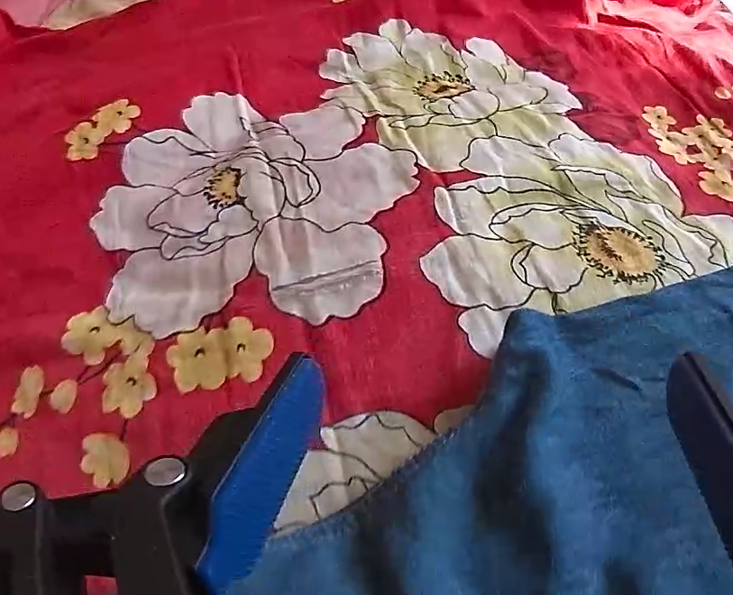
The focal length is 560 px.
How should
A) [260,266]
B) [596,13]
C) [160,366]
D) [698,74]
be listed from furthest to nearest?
[596,13], [698,74], [260,266], [160,366]

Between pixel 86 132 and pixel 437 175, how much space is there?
0.20 m

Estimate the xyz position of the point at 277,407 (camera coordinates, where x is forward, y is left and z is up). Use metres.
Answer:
(0.101, 0.017, -0.020)

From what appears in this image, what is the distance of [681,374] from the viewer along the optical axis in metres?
0.09

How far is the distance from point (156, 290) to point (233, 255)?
3.9 cm

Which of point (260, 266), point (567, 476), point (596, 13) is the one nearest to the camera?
point (567, 476)

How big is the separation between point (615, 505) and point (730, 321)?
0.10 metres

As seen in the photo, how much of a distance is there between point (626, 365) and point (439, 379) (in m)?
0.07

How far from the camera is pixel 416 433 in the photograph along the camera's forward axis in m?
0.19

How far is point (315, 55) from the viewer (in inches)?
13.07

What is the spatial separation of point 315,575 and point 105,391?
4.52 inches

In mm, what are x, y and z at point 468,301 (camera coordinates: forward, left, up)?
(220, -41, -2)

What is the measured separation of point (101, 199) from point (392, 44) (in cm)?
20.8

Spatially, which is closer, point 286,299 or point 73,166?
point 286,299

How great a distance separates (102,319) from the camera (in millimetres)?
228

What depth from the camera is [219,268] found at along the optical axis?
0.24 metres

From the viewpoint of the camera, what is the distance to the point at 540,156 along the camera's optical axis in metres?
0.27

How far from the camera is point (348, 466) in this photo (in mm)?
184

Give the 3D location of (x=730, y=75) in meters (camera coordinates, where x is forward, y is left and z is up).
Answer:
(0.320, -0.264, 0.161)

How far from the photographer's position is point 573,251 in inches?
9.28

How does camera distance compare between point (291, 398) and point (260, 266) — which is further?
point (260, 266)

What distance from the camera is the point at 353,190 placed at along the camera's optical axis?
0.850 ft

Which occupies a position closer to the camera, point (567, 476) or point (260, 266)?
point (567, 476)
